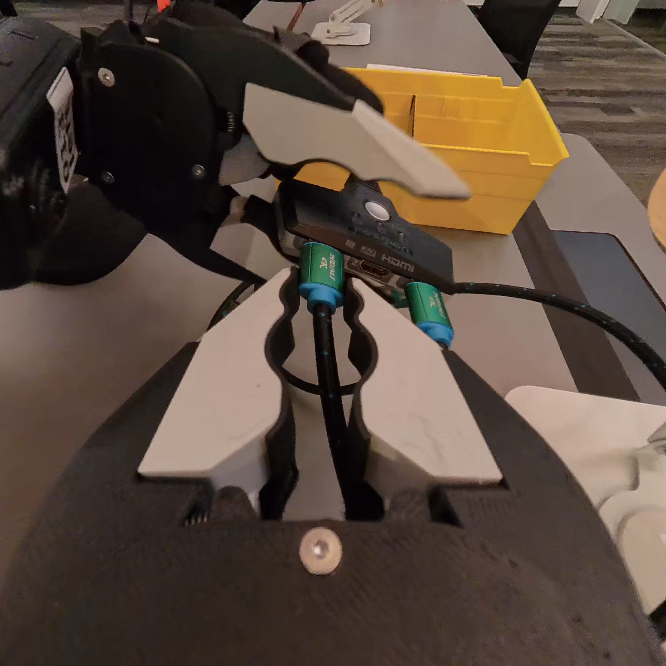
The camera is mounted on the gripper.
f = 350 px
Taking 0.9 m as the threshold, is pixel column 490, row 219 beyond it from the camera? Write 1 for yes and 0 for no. 0
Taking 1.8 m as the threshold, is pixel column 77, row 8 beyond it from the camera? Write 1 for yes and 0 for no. 1
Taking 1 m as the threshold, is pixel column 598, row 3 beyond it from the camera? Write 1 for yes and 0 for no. 1
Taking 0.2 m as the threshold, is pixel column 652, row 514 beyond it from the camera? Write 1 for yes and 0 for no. 1
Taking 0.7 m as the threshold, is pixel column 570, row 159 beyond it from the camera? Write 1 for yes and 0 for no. 0
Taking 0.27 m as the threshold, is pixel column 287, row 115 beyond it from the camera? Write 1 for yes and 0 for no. 0
